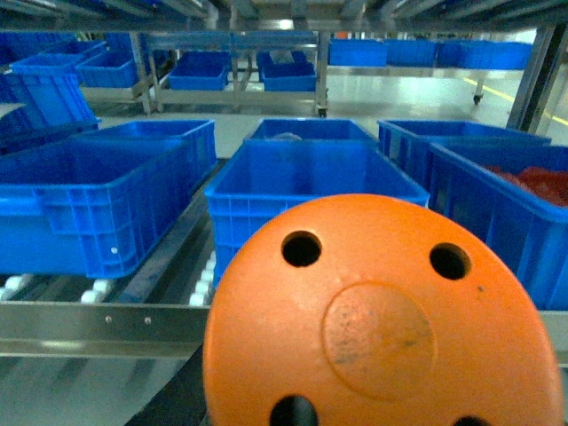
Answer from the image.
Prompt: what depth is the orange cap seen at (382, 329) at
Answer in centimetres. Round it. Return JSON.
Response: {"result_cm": 7}

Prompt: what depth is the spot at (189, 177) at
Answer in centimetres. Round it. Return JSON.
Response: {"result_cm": 98}

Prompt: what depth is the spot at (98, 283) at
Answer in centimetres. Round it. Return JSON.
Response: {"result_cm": 59}

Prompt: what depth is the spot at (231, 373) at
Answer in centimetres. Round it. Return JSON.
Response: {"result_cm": 7}

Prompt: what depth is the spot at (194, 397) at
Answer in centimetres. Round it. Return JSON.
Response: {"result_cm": 7}

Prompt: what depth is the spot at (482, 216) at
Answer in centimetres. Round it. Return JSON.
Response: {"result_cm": 65}

